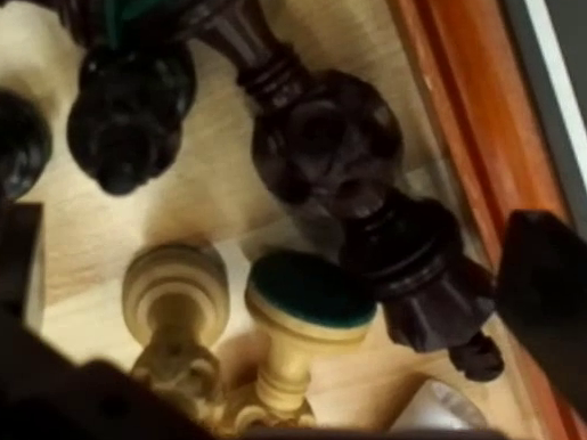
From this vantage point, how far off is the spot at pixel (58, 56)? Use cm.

19 centimetres.

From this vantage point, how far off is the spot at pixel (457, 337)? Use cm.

20 centimetres.

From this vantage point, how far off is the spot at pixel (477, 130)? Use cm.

19 centimetres.

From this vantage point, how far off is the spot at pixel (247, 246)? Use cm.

22 centimetres.

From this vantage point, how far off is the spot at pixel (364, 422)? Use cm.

23 centimetres.

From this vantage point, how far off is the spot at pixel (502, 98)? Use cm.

19 centimetres.

